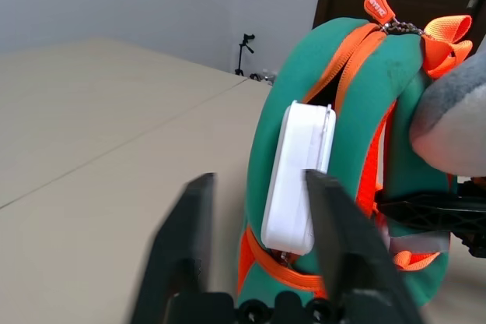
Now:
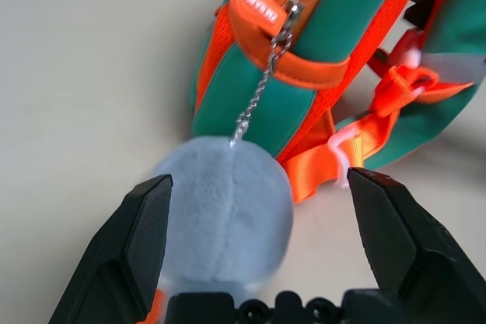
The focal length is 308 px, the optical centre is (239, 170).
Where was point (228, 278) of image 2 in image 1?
out of view
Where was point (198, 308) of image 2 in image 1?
on the gripper
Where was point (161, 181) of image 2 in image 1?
on the gripper
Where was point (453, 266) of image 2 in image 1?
on the gripper
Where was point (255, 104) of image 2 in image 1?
hidden
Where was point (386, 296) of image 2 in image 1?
on the gripper
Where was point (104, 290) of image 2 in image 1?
on the gripper
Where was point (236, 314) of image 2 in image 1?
on the gripper
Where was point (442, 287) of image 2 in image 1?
on the gripper
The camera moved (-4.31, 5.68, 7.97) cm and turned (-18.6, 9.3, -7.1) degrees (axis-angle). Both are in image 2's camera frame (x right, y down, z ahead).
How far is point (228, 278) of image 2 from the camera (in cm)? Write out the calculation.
In image 1: out of view, so can't triangulate
Depth by eye ~ 13.0 cm
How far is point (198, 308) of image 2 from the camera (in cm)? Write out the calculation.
In image 1: it moves with the camera, so can't triangulate
Depth by eye ~ 6.3 cm
